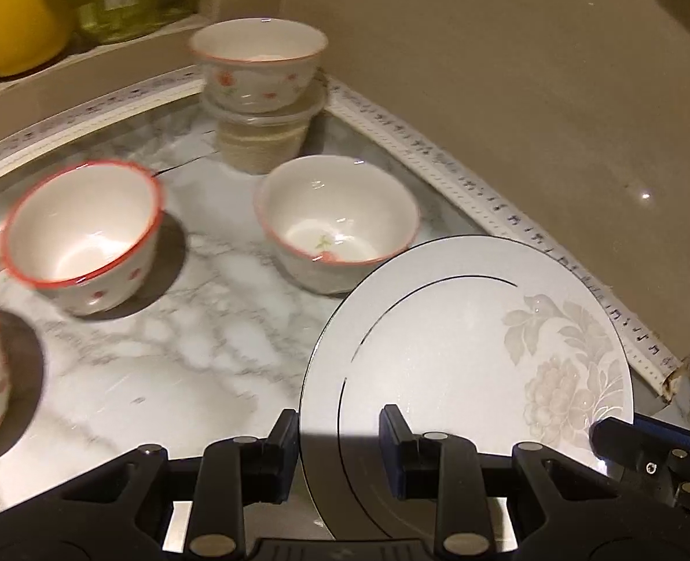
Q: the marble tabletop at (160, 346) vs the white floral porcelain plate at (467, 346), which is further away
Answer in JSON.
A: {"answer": "marble tabletop"}
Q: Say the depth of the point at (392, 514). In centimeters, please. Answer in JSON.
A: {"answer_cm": 14.5}
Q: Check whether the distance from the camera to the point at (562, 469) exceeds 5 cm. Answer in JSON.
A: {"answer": true}
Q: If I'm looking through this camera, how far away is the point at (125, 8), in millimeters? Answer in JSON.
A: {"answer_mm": 282}
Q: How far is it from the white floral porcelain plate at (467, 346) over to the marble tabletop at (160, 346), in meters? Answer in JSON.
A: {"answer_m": 0.201}
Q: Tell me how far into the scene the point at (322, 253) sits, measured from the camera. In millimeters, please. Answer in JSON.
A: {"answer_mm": 349}
